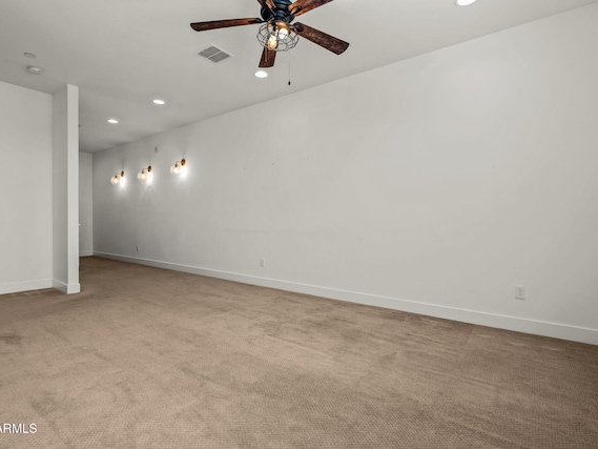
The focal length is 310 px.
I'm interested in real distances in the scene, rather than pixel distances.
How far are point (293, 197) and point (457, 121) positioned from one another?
2336 mm

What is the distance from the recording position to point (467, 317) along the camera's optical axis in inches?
130

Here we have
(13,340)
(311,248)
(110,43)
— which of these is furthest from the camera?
(311,248)

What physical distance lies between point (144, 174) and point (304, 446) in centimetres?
695

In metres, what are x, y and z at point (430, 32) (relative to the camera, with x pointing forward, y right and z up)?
(3.16, 1.33, 1.94)

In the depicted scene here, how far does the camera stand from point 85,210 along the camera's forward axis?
869 centimetres

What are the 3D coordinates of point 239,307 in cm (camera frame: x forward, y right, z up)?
(380, -73, -101)

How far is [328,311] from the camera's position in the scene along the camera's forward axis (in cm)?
367

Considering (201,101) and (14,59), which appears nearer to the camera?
(14,59)

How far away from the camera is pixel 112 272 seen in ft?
20.0

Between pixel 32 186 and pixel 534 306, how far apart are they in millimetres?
6596

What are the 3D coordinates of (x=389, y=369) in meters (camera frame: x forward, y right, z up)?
(2.26, 0.65, -1.05)

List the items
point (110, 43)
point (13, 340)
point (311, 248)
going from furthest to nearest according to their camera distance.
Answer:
point (311, 248) → point (110, 43) → point (13, 340)

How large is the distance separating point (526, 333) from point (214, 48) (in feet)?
14.3

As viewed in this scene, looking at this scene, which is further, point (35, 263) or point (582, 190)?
point (35, 263)

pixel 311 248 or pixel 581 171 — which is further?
pixel 311 248

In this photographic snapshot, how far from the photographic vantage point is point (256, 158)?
16.9 feet

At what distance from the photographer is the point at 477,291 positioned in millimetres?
3262

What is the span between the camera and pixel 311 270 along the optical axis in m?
4.50

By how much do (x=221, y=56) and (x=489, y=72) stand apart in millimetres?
2920

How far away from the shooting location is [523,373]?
223 cm

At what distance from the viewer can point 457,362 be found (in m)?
2.40

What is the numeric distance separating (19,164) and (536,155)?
6539mm
